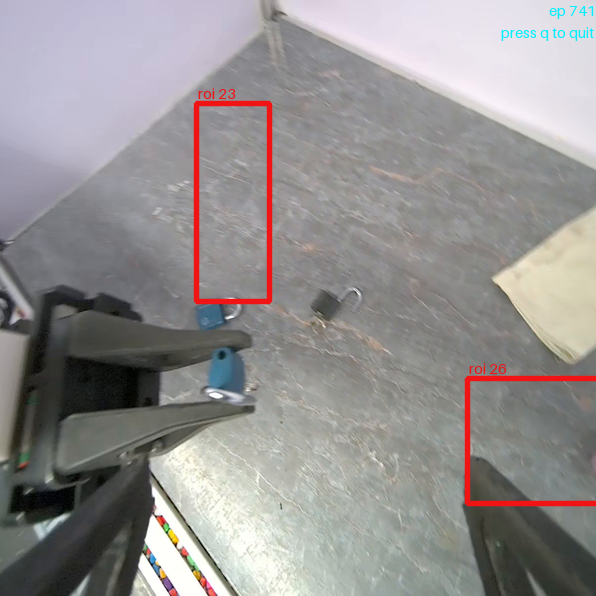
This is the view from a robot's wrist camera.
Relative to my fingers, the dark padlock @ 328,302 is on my right.
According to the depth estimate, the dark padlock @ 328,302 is 0.46 meters from the camera.
